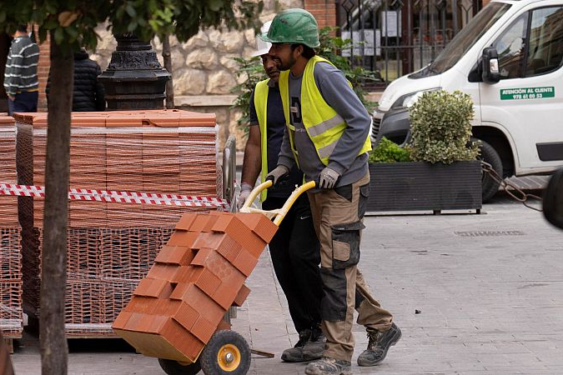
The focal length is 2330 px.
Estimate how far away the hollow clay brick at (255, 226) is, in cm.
1137.5
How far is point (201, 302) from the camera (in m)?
11.094
